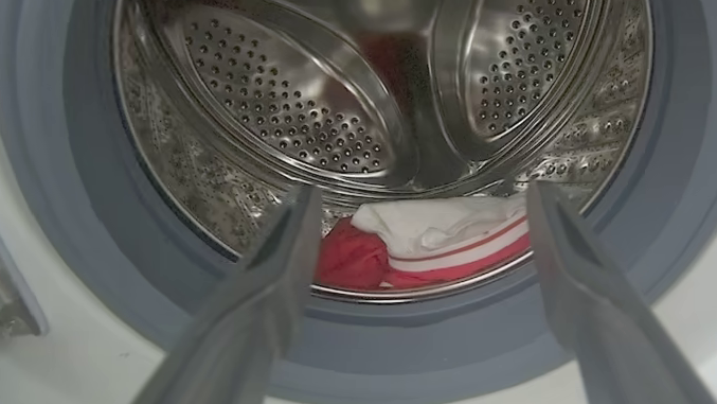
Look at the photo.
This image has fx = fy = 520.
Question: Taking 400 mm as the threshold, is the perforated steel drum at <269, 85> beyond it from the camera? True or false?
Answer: true

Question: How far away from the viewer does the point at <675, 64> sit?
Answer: about 240 mm

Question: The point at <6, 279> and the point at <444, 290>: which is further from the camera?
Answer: the point at <444, 290>

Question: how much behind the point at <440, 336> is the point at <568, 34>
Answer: about 251 mm

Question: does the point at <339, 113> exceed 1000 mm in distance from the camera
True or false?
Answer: false

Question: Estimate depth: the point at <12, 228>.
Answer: about 268 mm

